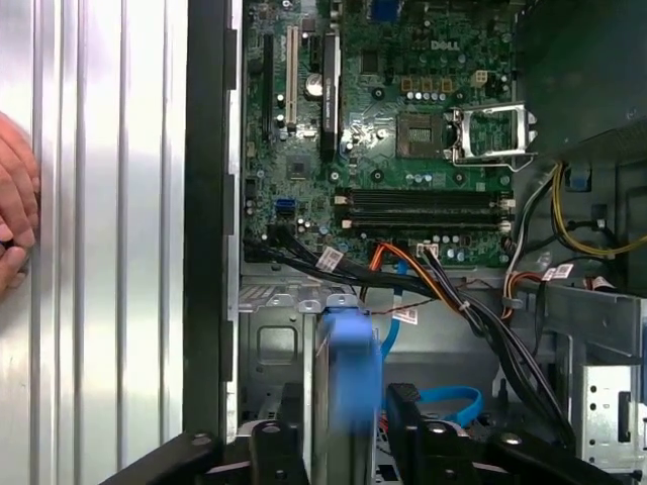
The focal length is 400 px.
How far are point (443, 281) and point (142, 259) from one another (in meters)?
0.271

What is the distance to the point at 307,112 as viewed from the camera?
1.179 ft

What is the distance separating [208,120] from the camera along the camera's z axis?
0.666 ft

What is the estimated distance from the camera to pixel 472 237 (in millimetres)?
367

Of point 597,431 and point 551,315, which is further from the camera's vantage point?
point 551,315

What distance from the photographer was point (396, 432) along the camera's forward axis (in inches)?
5.04

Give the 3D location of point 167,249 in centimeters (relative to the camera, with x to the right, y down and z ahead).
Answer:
(-14.4, 0.2, 37.6)

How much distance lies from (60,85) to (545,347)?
506mm

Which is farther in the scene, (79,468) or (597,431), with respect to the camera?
(79,468)

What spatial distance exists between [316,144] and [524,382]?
24.8 cm

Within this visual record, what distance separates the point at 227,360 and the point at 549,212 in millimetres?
327

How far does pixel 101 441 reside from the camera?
0.374 metres

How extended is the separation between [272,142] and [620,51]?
0.258m

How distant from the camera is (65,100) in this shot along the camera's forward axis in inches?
14.70

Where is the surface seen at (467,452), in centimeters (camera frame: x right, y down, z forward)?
(3.8, 5.3, 10.2)

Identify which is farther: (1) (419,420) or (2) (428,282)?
(2) (428,282)

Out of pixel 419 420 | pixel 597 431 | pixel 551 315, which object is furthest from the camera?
pixel 551 315

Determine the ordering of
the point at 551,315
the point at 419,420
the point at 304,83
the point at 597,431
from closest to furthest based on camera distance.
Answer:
the point at 419,420, the point at 597,431, the point at 551,315, the point at 304,83

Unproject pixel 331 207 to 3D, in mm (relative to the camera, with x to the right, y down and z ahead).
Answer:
(9, -36, 363)

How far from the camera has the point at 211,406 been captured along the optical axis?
0.203m

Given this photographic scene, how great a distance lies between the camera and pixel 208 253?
203mm

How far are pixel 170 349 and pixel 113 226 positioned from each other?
0.415 feet

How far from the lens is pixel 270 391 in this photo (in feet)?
1.221
